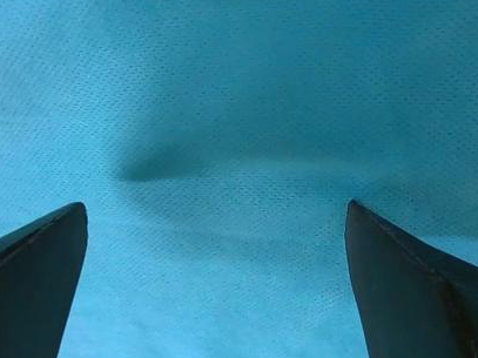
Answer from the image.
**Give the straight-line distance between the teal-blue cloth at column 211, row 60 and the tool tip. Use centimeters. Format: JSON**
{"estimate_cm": 5}

